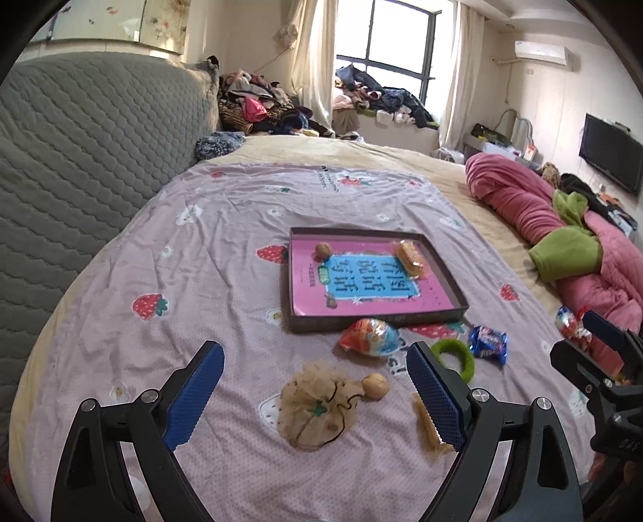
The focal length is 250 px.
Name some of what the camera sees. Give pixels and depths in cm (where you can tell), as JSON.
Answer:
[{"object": "shallow dark tray", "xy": [295, 277]}, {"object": "grey quilted headboard", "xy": [80, 161]}, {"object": "foil egg", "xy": [372, 332], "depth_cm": 30.3}, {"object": "loose walnut", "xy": [377, 386], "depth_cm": 26.1}, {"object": "wrapped pastry", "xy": [410, 257], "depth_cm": 45.6}, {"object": "lilac strawberry sheet", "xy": [209, 257], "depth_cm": 43.9}]

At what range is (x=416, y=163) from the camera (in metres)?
1.231

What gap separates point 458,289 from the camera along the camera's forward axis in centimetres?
40.2

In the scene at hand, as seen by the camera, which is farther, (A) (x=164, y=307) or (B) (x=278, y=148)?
(B) (x=278, y=148)

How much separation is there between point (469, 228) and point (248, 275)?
0.639 m

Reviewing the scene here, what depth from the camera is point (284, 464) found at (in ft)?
0.649

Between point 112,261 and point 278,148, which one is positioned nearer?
point 112,261

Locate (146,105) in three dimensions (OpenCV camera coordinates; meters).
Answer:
(-0.605, -0.600, 0.563)

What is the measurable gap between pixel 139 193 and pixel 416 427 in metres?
0.891

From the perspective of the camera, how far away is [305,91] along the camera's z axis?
193.4 cm

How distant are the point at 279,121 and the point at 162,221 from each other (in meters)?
1.475

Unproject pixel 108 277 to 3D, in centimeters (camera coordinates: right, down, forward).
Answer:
(-39.7, 0.4, 34.8)

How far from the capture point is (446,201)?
76.8 centimetres

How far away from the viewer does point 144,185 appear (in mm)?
631

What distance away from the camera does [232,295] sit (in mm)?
373

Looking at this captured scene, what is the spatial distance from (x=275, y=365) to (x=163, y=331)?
16.8 cm

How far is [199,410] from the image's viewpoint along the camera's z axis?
8.1cm

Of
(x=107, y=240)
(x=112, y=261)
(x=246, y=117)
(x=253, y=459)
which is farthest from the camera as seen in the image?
(x=246, y=117)
